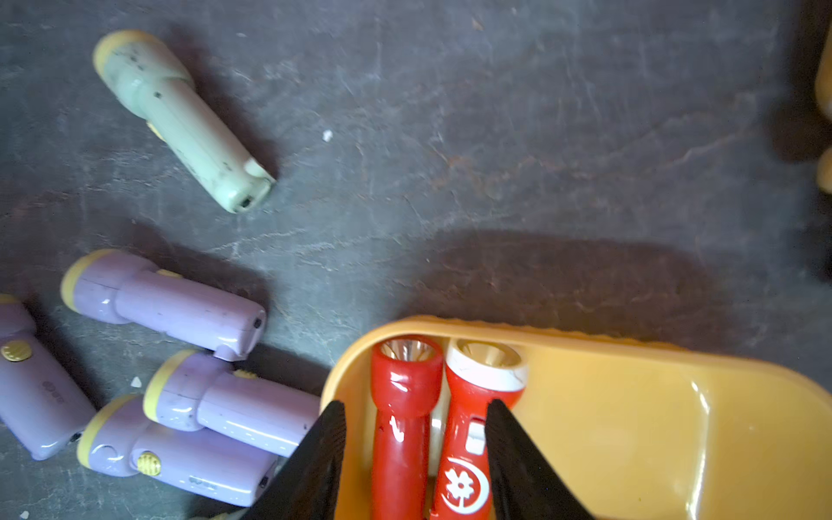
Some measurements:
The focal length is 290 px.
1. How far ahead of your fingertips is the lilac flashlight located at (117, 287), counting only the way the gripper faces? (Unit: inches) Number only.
3.8
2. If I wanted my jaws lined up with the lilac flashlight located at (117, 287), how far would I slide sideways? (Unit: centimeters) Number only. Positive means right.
-19.4
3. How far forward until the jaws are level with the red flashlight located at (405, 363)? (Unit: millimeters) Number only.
59
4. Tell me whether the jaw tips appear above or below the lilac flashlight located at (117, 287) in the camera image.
below
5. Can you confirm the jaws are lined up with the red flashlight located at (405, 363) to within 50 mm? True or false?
true
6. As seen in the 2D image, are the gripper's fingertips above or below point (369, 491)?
above
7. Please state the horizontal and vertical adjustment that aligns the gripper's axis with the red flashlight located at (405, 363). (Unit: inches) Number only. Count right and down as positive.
-0.2, 1.4
